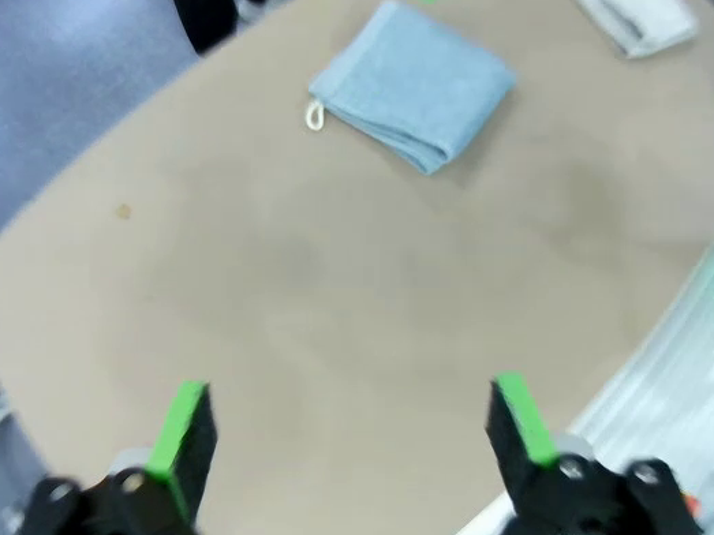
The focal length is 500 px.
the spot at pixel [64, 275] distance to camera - 0.492 m
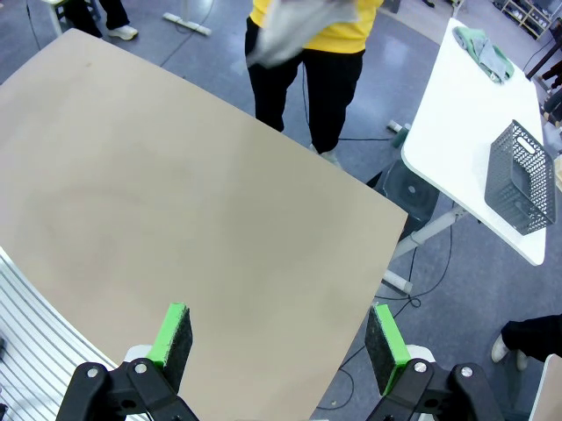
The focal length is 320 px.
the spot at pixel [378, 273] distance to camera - 0.633 m
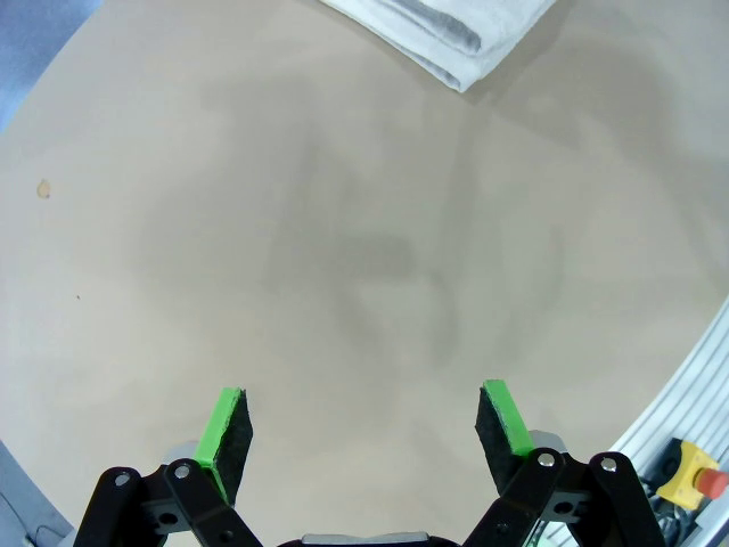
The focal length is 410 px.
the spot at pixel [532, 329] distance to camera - 0.278 m
